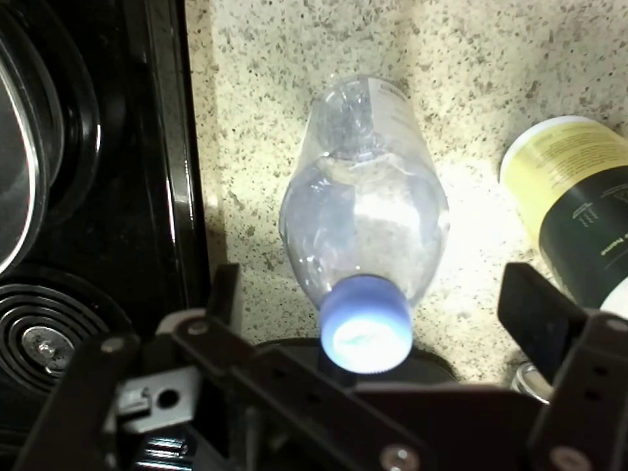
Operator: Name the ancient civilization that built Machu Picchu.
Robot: The Inca
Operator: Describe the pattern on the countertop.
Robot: Speckled
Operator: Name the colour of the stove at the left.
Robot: Black
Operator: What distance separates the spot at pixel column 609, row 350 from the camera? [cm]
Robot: 10.5 centimetres
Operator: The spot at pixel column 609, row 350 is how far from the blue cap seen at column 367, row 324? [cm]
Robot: 7.2 centimetres
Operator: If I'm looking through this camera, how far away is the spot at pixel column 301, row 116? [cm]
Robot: 38.0 centimetres
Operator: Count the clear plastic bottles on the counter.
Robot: One
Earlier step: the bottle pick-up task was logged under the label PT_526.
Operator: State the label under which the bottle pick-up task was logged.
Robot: The bottle pick-up task was logged under the label PT_526.
